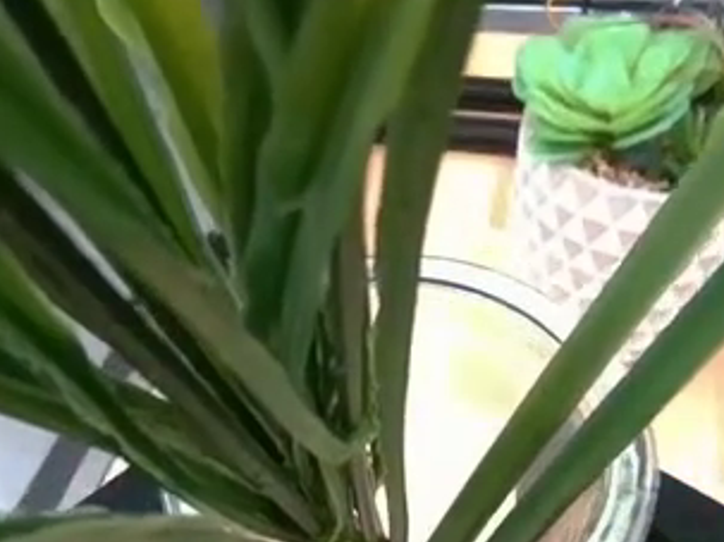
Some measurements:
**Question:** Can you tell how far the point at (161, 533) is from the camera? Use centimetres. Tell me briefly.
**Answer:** Estimated at 6.9 cm.

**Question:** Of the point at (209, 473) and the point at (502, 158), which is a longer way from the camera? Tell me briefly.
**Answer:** It would be the point at (502, 158).

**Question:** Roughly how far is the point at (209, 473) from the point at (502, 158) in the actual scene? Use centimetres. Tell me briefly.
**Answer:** I get 56.2 cm.

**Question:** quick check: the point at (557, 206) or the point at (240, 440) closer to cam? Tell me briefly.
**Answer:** The point at (240, 440) is closer.

